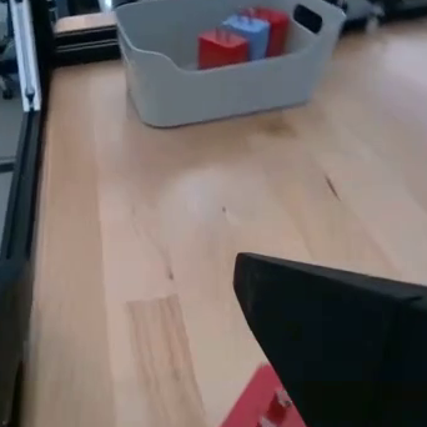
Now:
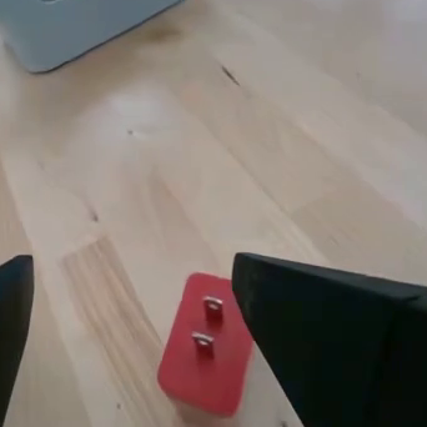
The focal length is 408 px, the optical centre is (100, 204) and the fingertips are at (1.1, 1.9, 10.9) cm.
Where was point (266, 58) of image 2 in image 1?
[370, 181]
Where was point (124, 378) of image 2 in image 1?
out of view
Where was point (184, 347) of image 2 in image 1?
out of view
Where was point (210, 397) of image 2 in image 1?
out of view
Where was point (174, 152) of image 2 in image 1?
[259, 240]
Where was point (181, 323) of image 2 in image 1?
[245, 407]
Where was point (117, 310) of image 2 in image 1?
[171, 368]
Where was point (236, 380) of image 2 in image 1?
out of view
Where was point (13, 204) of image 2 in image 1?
[98, 236]
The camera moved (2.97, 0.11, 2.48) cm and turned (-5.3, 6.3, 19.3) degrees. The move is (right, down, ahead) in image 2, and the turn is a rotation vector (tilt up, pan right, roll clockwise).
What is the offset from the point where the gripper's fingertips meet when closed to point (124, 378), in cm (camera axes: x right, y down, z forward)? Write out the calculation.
In image 1: out of view, so can't triangulate
Depth ≈ 19.6 cm
Right of the camera = (x - centre x) * depth / focal length = (124 - 100) * 19.6 / 408 = 1.2 cm
Down from the camera = (y - centre y) * depth / focal length = (378 - 204) * 19.6 / 408 = 8.4 cm
Offset = (right, down, depth) - fingertips = (1.2, 8.4, 19.6) - (1.1, 1.9, 10.9) = (0.1, 6.5, 8.7) cm
If I closed now, would that point be between the fingertips? no
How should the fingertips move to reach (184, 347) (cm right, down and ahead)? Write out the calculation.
In image 1: out of view, so can't triangulate
Depth ≈ 14.3 cm
Right of the camera = (x - centre x) * depth / focal length = (184 - 100) * 14.3 / 408 = 2.9 cm
Down from the camera = (y - centre y) * depth / focal length = (347 - 204) * 14.3 / 408 = 5.0 cm
Offset = (right, down, depth) - fingertips = (2.9, 5.0, 14.3) - (1.1, 1.9, 10.9) = (1.8, 3.1, 3.4) cm
If I closed now, would that point be between the fingertips? no
